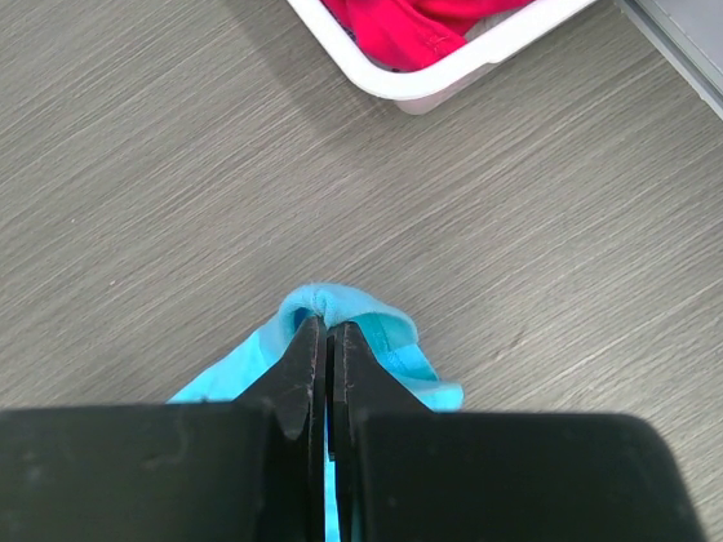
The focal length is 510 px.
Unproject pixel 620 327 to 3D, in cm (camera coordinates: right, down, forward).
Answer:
(16.0, 3.5, 31.8)

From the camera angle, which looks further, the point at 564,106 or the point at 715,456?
the point at 564,106

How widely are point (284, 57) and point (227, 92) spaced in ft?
0.168

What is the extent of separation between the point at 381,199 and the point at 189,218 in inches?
5.64

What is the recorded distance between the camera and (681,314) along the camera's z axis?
0.314 meters

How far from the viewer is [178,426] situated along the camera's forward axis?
0.033 m

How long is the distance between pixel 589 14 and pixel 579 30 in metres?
0.014

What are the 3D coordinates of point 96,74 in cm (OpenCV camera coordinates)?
(-21.9, -16.3, 40.7)

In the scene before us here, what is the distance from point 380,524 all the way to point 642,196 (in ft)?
1.171

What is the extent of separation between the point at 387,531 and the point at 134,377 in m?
0.367

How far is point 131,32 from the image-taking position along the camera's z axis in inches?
16.16

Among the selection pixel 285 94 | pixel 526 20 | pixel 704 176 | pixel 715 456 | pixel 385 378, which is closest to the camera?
pixel 385 378

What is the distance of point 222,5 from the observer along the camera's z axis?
403 mm

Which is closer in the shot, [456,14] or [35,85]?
[456,14]

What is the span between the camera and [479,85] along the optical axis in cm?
36.1

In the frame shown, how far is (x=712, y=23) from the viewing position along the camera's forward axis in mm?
339

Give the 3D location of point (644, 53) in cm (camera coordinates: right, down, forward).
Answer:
(19.4, -14.9, 35.1)

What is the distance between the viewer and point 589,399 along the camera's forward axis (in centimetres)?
31.1

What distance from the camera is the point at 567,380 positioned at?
12.41 inches

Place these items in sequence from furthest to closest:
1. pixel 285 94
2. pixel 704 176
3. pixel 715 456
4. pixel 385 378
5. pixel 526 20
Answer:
pixel 285 94
pixel 704 176
pixel 715 456
pixel 526 20
pixel 385 378

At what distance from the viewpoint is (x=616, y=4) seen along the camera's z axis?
0.360m

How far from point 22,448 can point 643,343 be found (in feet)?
1.130

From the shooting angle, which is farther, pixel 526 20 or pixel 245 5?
pixel 245 5
